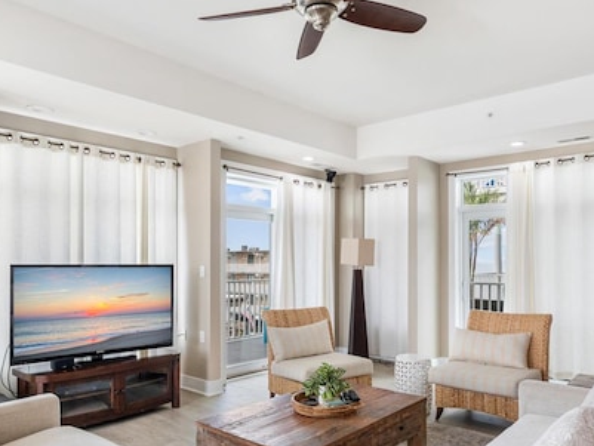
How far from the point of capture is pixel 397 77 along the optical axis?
161 inches

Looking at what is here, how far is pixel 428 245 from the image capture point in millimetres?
5507

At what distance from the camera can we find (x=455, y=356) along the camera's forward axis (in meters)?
3.89

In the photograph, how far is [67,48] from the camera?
3.31 m

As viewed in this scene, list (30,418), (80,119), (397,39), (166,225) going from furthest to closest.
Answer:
(166,225) > (80,119) > (397,39) > (30,418)

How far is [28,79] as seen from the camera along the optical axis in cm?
331

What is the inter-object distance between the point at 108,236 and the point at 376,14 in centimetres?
310

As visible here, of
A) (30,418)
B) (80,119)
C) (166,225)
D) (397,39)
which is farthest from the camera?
(166,225)

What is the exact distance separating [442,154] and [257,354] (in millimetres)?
3108

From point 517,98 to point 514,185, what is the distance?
41.9 inches

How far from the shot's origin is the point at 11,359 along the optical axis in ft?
11.7

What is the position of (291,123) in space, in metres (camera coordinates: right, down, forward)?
(-0.05, -0.95, 4.82)

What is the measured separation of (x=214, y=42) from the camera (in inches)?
139

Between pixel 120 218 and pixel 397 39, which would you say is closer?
pixel 397 39

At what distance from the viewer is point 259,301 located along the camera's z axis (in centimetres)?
565

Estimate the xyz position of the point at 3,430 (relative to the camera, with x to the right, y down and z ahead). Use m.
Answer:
(-1.34, 0.95, 2.24)

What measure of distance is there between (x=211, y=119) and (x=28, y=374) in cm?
242

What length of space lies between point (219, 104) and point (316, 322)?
2160mm

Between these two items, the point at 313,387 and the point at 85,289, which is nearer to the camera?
the point at 313,387

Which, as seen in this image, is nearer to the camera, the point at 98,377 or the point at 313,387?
the point at 313,387

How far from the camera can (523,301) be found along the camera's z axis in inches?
193

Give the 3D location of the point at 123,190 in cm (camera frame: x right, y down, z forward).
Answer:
(-160, -29, 466)

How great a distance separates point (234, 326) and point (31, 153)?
8.61ft
